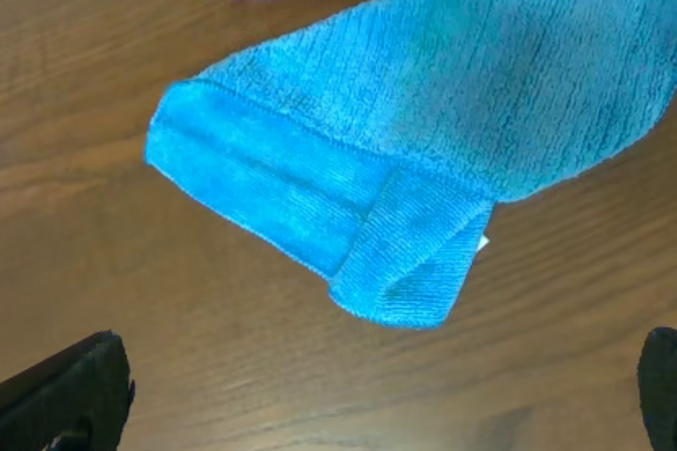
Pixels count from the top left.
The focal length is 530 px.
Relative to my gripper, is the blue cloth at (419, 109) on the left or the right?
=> The answer is right.
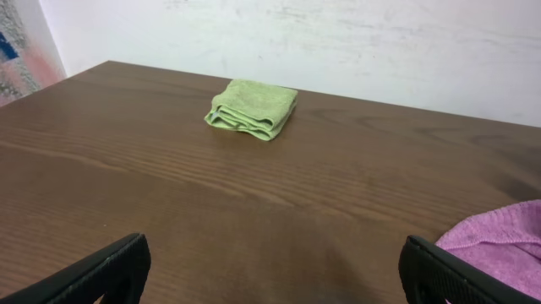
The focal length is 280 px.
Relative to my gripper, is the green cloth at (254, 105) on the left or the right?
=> The answer is left.
